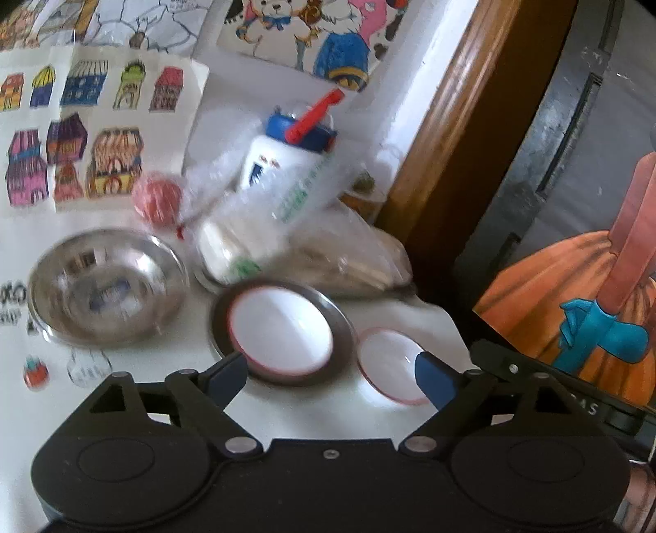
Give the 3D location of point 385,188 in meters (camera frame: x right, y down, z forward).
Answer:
(0.103, -0.174, 0.551)

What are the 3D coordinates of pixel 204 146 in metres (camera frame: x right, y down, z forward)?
(-0.183, -0.195, 0.384)

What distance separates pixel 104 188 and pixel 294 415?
38.5 cm

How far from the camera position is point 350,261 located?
36.6cm

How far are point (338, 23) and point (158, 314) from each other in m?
0.457

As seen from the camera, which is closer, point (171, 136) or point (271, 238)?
point (271, 238)

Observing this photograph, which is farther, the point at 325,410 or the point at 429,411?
the point at 429,411

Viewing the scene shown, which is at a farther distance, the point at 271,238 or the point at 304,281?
the point at 304,281

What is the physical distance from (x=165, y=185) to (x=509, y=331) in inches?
29.43

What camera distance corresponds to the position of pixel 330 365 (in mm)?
243

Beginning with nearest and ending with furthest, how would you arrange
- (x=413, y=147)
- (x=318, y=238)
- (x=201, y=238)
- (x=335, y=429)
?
1. (x=335, y=429)
2. (x=201, y=238)
3. (x=318, y=238)
4. (x=413, y=147)

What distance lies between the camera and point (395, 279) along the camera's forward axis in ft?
1.316

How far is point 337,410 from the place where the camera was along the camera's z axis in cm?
25.8

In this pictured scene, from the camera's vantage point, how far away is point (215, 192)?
1.209 ft

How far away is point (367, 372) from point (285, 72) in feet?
1.351

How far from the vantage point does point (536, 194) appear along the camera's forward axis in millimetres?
528

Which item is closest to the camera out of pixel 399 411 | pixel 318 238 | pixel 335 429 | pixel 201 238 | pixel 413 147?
pixel 335 429

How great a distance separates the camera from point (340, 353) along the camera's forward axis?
257 millimetres

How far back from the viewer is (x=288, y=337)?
262 millimetres

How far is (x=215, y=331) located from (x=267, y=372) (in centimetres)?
5.1

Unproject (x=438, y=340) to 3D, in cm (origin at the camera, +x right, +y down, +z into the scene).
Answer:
(14.4, 7.9, 38.8)

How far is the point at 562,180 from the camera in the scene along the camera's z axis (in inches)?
18.82

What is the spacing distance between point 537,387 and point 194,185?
1.290 feet
